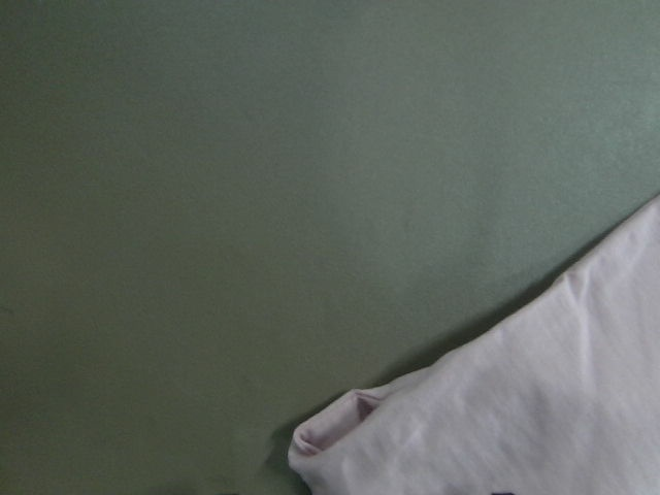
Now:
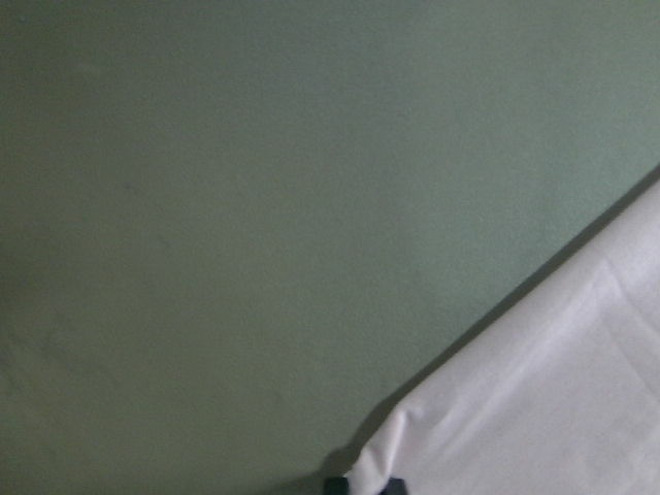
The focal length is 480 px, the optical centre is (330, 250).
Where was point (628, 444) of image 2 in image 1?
[494, 372]
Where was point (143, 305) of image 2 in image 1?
[10, 375]
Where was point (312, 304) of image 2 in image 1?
[165, 328]
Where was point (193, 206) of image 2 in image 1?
[29, 271]
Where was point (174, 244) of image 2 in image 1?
[22, 311]
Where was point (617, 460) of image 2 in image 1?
[487, 389]
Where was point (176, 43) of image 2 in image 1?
out of view
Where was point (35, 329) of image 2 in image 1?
out of view
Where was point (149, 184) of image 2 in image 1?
out of view
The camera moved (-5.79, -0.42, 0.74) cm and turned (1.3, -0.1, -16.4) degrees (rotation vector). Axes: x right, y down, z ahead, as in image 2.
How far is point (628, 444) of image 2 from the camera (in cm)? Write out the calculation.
Same point in image 1: (494, 372)
Lens distortion: small
Corrected for the turn = (494, 372) rotated by (-1.3, 0.1, 16.4) degrees = (453, 425)
Shift in x = 453 − 628 = -175 px
Pixels from centre = 453 − 330 = 123 px
Depth = (focal length × move right − pixels from centre × move ahead) / shift = (480 × (-5.79) − 123 × 0.74) / (-175) = (-2779.2 − 91.02) / (-175) = -2870.22 / (-175) = 16.4 cm
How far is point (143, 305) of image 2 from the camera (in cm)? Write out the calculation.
Same point in image 1: (10, 375)
Lens distortion: small
Corrected for the turn = (10, 375) rotated by (-1.3, 0.1, 16.4) degrees = (-14, 291)
Shift in x = -14 − 143 = -157 px
Pixels from centre = -14 − 330 = -344 px
Depth = (focal length × move right − pixels from centre × move ahead) / shift = (480 × (-5.79) − (-344) × 0.74) / (-157) = (-2779.2 − (-254.56)) / (-157) = -2524.64 / (-157) = 16.1 cm
